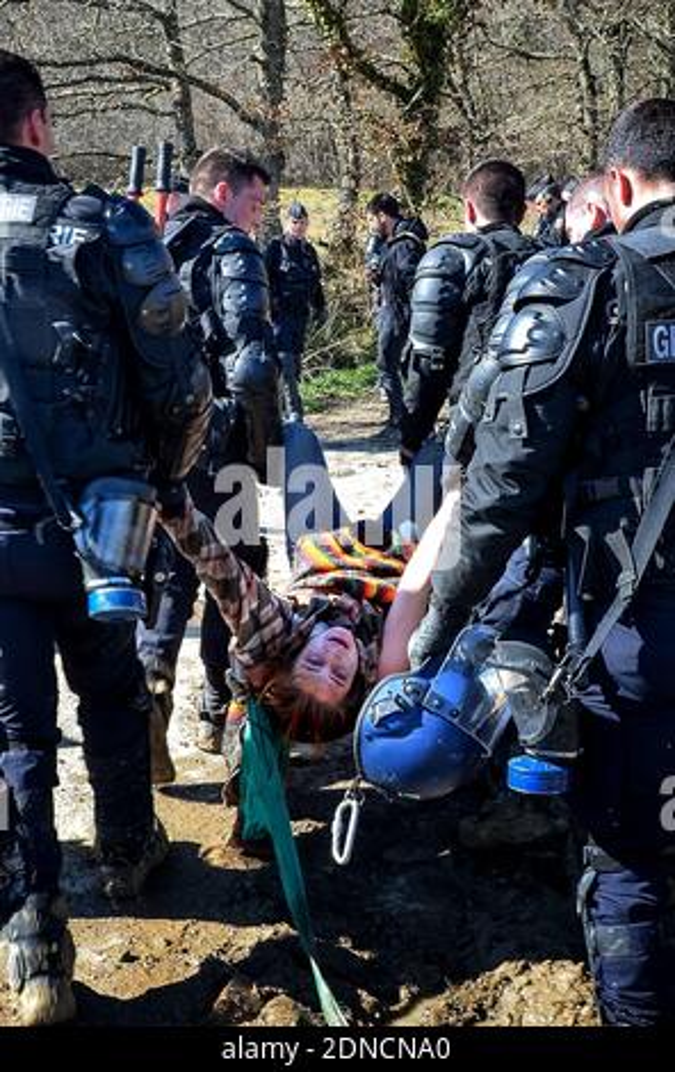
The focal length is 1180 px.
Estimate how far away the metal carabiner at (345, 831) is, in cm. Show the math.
Endpoints: (354, 785), (338, 866)
Actual size ≈ 21.2 cm
Size in the image = √((354 − 338)² + (866 − 785)²) = 83 px
Distance = focal length × actual size ÷ size in the image = 1180 × 21.2 ÷ 83 = 301.4 cm
